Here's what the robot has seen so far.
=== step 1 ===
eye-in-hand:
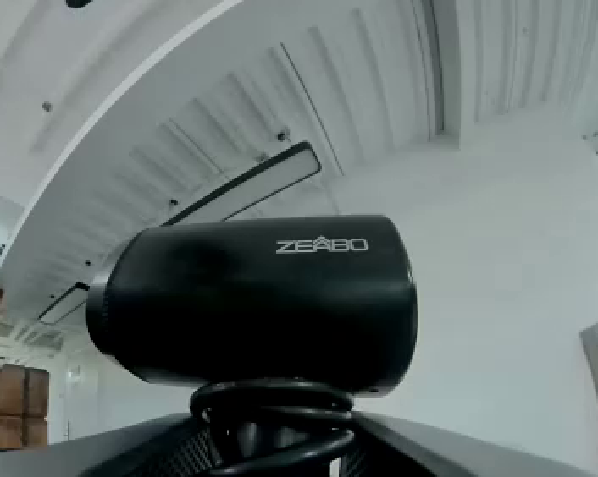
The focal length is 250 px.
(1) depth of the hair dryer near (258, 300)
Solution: 0.08m
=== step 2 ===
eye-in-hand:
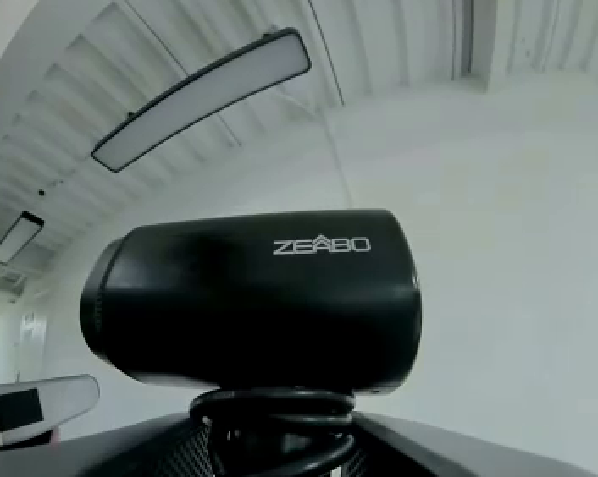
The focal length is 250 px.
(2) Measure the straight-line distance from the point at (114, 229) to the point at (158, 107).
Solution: 1.41m
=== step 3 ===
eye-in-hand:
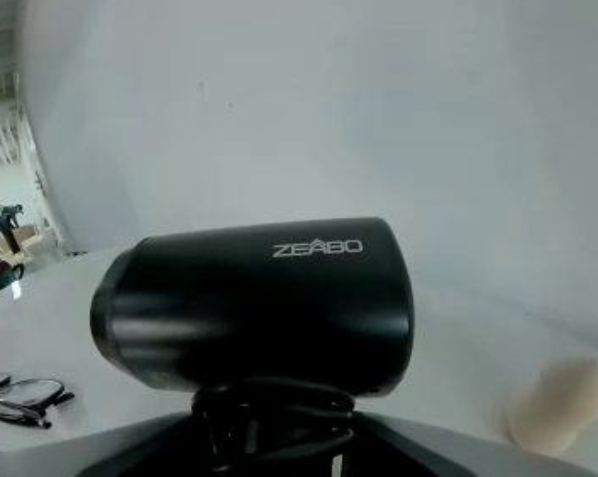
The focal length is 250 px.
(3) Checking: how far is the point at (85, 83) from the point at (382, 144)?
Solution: 0.80m
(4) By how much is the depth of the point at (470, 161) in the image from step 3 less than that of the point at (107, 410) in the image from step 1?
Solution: 1.51m
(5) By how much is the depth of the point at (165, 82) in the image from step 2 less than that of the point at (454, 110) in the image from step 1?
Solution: 0.24m
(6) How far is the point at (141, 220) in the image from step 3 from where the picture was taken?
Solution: 0.69m
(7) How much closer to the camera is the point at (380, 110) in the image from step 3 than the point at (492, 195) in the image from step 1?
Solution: 1.06m
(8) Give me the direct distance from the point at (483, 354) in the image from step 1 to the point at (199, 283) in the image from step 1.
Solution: 1.45m
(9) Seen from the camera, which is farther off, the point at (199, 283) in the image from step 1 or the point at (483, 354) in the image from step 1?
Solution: the point at (483, 354) in the image from step 1
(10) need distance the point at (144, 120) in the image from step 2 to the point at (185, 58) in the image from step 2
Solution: 0.42m
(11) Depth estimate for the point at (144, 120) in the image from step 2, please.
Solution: 1.06m
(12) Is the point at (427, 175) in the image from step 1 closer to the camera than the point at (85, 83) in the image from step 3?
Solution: nope
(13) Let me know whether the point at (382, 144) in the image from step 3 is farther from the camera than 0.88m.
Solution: nope
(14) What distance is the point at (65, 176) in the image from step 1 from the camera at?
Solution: 1.12m
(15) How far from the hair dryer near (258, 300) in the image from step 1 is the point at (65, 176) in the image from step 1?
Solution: 1.70m
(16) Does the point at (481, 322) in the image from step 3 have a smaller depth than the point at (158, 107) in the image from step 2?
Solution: yep
